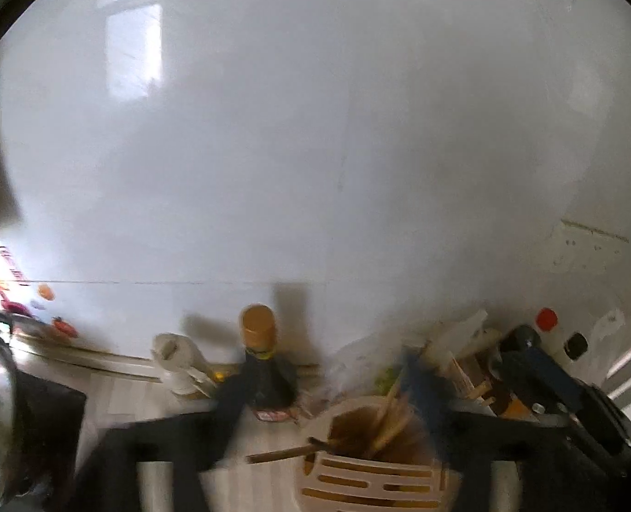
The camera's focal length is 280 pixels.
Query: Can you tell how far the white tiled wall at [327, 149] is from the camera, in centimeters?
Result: 16.6 cm.
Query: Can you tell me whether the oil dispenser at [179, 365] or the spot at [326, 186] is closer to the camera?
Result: The spot at [326, 186].
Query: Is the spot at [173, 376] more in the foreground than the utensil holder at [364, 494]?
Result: No.
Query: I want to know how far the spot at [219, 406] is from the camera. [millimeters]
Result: 73 mm.
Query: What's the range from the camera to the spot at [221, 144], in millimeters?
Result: 159 mm.
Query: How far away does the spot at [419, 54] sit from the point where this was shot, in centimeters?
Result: 12.2 cm.
